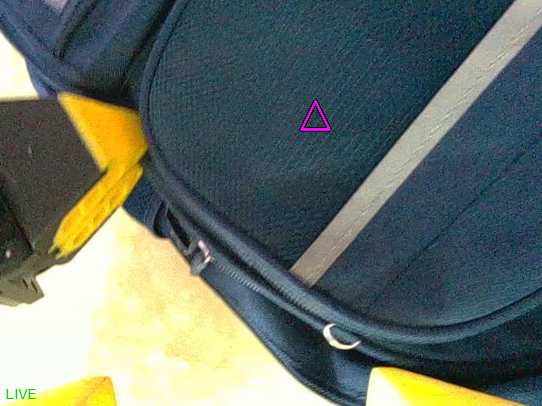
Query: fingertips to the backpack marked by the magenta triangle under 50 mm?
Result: no
